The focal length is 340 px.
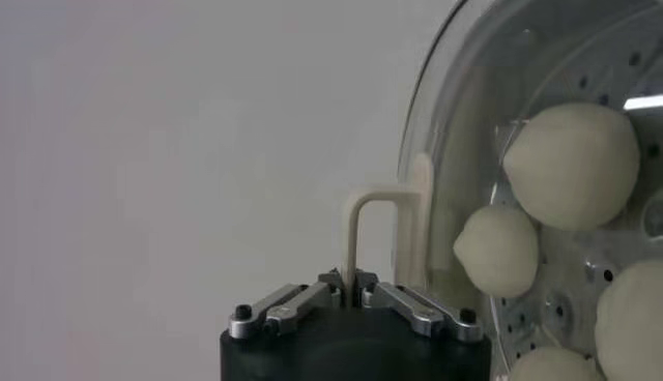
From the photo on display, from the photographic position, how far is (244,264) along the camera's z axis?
0.532 m

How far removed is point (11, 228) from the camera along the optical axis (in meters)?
0.524

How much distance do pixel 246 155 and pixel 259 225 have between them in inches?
4.20

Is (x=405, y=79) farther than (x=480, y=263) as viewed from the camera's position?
Yes

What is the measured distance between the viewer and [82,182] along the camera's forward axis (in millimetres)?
519

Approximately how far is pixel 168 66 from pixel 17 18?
0.221 meters

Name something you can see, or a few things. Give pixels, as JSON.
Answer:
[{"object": "cream bar handle", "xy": [350, 230]}, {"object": "perforated tray", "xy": [580, 280]}]

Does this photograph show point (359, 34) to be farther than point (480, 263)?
Yes

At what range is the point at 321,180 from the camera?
0.513 m

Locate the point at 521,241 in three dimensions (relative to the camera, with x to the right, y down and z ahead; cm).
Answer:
(13.5, 3.6, 24.2)

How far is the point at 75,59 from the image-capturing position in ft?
1.592

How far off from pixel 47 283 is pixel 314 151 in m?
0.483

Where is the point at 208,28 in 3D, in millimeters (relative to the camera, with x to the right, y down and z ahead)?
(-169, -221, 459)

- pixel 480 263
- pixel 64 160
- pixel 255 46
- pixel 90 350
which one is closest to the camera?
pixel 480 263

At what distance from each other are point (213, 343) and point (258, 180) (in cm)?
29.0

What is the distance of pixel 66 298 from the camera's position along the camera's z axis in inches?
21.72

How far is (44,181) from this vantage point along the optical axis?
51.5cm

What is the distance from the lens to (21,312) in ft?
1.806
